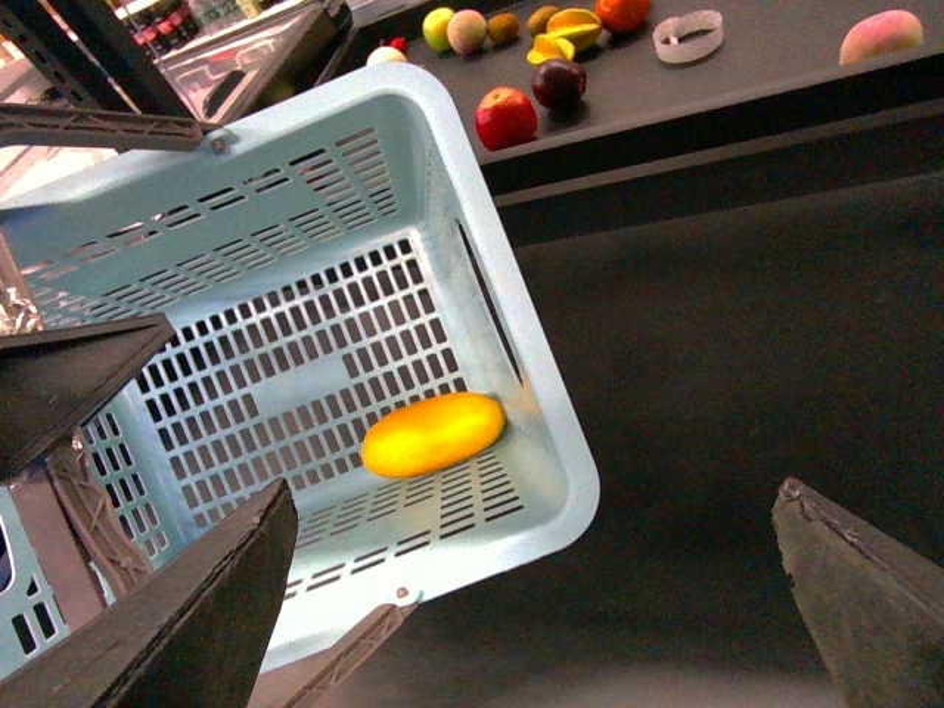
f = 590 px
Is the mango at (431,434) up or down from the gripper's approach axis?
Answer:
Shift down.
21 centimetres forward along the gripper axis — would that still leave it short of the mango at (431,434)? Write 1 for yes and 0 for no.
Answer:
1
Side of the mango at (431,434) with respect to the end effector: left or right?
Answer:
The mango at (431,434)? left.
